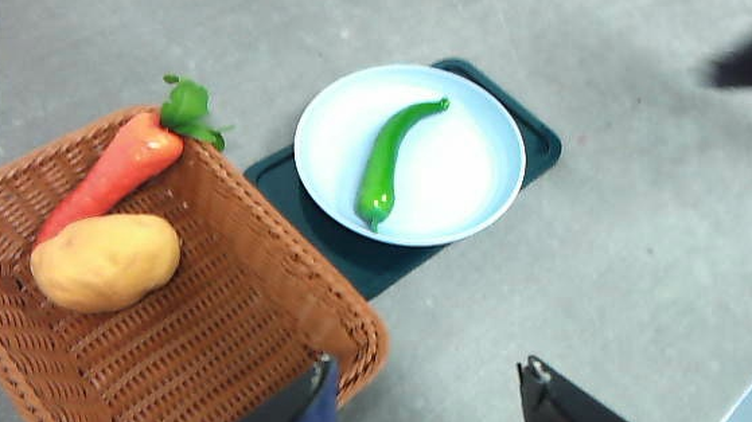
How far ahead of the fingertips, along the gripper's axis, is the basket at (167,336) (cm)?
27.4 centimeters

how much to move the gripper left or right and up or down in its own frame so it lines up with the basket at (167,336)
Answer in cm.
18.8 centimeters to the left and 13.6 centimeters down

